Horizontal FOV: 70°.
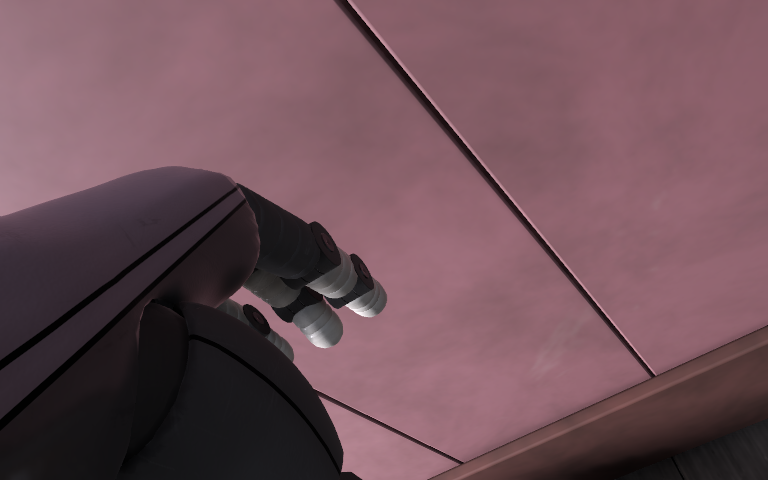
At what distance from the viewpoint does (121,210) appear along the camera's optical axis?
0.083 meters

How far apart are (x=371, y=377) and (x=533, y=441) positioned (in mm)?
201

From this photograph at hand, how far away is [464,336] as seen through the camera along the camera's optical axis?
0.392m

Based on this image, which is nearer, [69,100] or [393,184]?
[69,100]

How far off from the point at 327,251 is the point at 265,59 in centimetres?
10.4

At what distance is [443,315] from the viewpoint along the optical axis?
1.214 ft

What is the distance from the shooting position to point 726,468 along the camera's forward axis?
0.556 meters

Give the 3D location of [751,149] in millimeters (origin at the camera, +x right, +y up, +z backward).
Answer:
(204, 50, -307)

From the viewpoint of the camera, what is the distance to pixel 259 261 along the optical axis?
0.470 ft

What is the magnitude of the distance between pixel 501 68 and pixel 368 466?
40.3cm

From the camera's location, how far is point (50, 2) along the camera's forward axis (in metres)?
0.199

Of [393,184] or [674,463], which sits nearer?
[393,184]

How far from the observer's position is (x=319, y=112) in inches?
9.76

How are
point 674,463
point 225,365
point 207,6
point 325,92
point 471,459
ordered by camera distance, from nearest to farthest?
1. point 225,365
2. point 207,6
3. point 325,92
4. point 471,459
5. point 674,463

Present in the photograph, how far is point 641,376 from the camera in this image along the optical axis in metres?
0.478

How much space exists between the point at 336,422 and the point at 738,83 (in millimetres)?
358

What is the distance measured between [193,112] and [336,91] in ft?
0.204

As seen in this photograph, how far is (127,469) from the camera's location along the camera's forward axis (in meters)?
0.070

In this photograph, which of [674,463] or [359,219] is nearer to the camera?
[359,219]

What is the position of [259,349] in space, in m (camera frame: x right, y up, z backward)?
(-0.018, -0.016, -0.081)

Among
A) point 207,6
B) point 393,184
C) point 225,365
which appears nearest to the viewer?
point 225,365

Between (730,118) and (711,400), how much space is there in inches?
12.64

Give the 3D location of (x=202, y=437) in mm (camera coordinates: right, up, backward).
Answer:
(-23, -25, -71)
